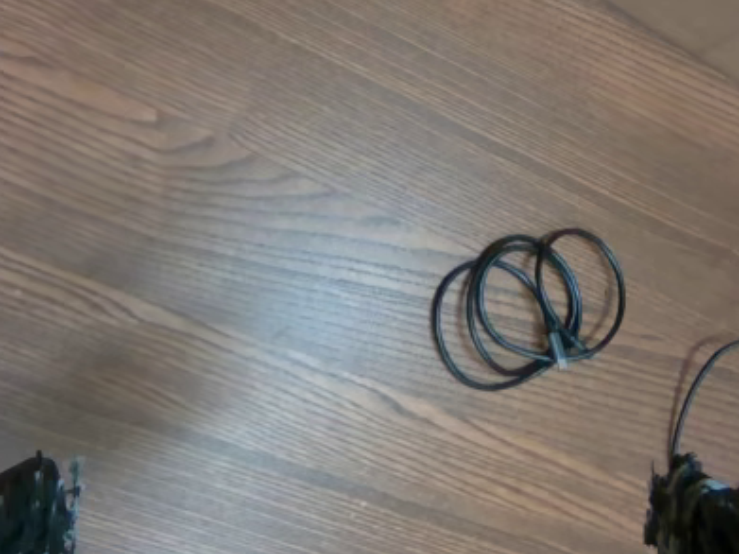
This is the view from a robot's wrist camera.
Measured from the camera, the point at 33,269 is 389 mm away.
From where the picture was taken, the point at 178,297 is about 414 mm away.
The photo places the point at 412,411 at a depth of 457 mm.
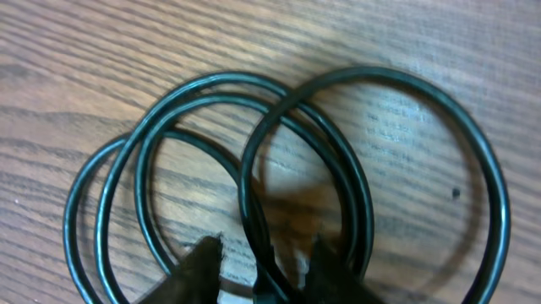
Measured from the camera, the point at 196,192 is 114 mm away.
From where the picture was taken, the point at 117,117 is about 120 mm away.
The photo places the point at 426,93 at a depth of 93 mm.
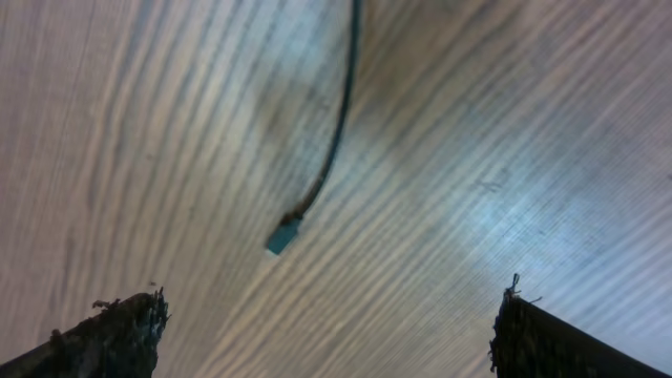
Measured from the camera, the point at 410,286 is 221 mm away.
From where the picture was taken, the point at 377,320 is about 235 mm away.
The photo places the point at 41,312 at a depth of 253 mm.
